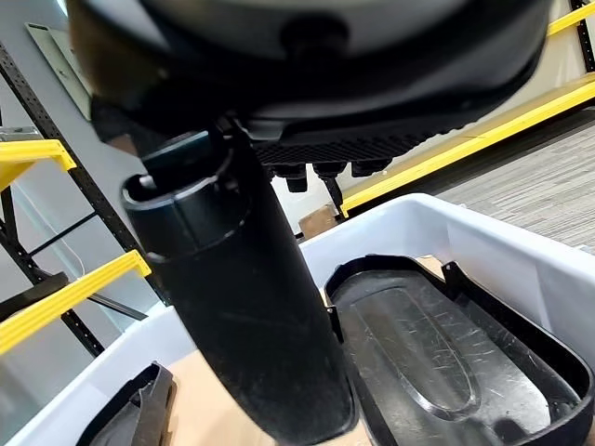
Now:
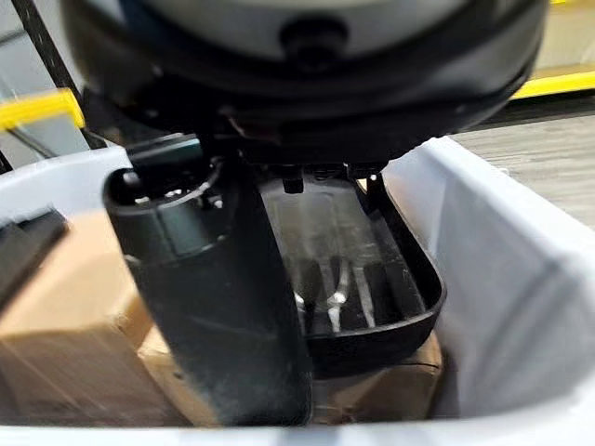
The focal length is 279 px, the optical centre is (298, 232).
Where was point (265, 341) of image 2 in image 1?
on the gripper
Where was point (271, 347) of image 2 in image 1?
on the gripper
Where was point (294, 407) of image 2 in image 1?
on the gripper
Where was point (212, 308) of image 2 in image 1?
on the gripper
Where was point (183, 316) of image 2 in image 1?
on the gripper
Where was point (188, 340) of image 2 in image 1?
on the gripper
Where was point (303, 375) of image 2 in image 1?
on the gripper
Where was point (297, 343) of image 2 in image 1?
on the gripper
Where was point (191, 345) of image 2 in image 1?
on the gripper
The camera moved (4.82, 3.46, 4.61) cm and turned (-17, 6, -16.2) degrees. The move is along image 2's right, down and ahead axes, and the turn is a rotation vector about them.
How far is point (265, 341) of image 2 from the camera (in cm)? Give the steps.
In image 1: it moves with the camera, so can't triangulate
Estimated depth: about 7.7 cm
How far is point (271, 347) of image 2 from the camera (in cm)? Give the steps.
In image 1: it moves with the camera, so can't triangulate
Estimated depth: about 7.8 cm
